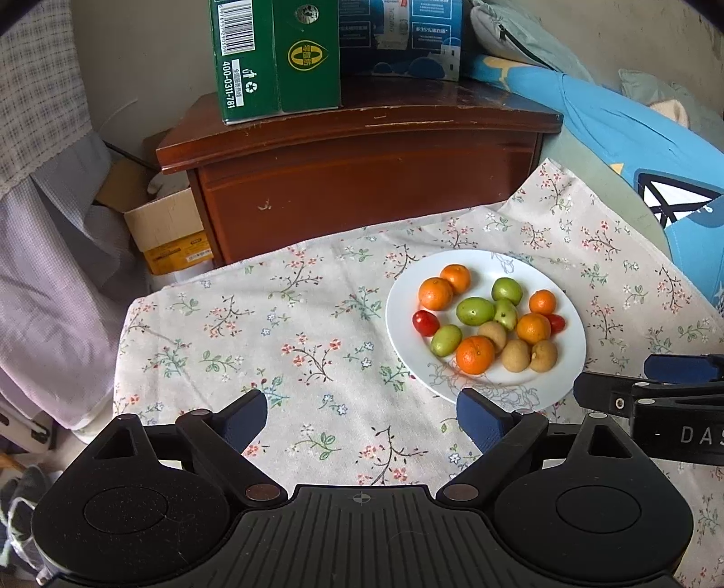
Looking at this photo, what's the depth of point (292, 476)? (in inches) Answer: 9.0in
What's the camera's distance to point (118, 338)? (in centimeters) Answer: 43.9cm
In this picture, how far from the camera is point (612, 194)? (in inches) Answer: 12.5in
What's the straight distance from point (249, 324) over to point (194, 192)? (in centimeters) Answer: 15.7cm
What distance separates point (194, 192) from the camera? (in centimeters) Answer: 31.6cm
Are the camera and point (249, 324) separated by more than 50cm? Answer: Nope
